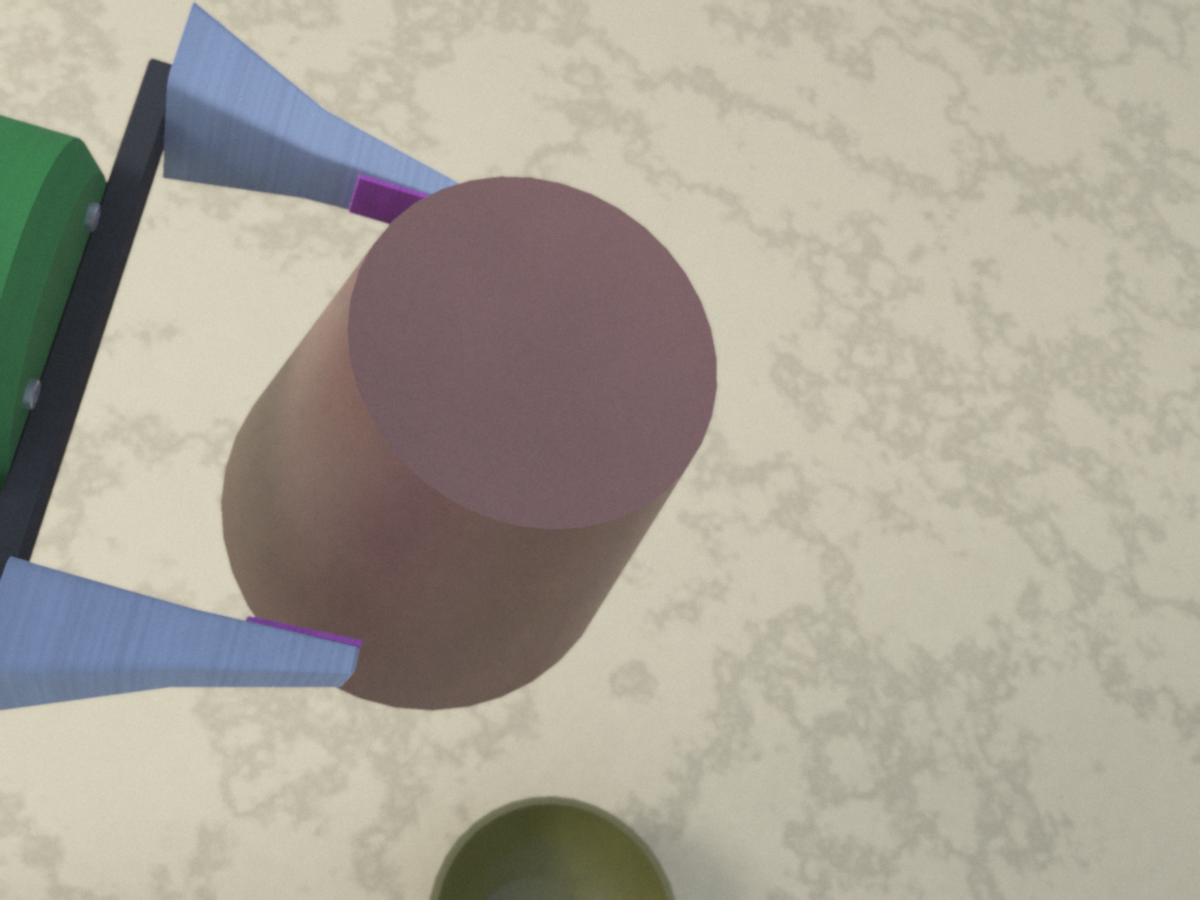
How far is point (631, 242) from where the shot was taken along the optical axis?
8.89 inches

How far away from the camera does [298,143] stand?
0.25 m

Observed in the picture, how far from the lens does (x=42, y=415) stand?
223 mm

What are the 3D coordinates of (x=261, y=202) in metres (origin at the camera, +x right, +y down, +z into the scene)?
(-0.163, -0.119, 0.650)

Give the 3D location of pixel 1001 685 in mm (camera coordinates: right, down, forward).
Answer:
(189, 111, 634)

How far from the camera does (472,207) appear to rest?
0.716ft

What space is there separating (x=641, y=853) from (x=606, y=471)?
1.090 feet

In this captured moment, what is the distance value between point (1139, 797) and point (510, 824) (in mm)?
308

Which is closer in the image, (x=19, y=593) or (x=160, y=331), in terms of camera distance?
(x=19, y=593)

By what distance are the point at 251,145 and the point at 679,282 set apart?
8.8cm

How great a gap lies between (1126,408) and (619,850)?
41.1 cm

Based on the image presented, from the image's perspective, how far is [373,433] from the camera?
0.20 metres

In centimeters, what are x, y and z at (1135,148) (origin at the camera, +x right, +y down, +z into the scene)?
(34.7, -19.6, 87.4)

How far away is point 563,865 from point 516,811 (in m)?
0.04

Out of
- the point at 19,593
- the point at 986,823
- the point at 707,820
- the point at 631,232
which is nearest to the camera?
the point at 19,593

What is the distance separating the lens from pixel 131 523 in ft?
1.80

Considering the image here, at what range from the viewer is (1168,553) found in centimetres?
70.6

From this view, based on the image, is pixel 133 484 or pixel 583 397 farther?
pixel 133 484

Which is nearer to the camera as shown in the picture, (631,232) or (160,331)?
(631,232)

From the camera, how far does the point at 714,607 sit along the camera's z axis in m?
0.61

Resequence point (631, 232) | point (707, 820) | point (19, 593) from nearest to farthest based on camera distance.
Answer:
point (19, 593), point (631, 232), point (707, 820)

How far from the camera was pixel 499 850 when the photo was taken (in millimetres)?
512

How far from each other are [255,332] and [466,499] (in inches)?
17.25
